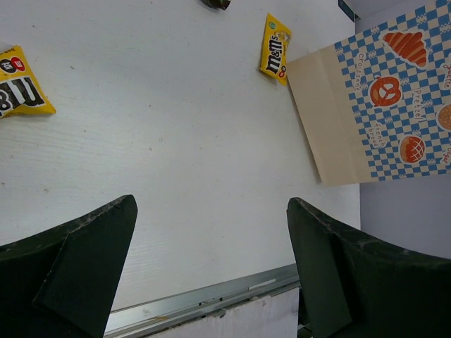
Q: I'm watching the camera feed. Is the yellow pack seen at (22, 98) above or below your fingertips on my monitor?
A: Above.
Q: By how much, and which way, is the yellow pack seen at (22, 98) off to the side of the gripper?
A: 16.8 centimeters to the left.
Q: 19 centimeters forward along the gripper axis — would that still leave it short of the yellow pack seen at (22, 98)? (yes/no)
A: No.
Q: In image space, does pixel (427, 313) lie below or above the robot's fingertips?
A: Below.
